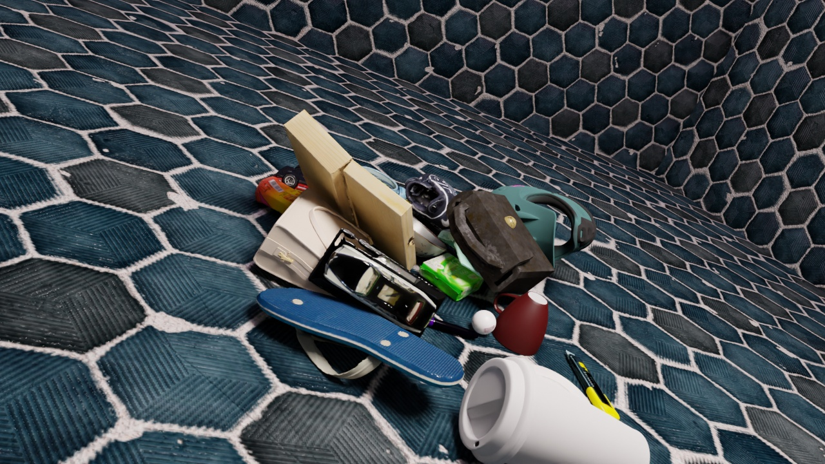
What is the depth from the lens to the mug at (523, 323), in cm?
101.2
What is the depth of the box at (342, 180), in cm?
100.8
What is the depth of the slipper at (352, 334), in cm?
77.8
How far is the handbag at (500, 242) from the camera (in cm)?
106.1
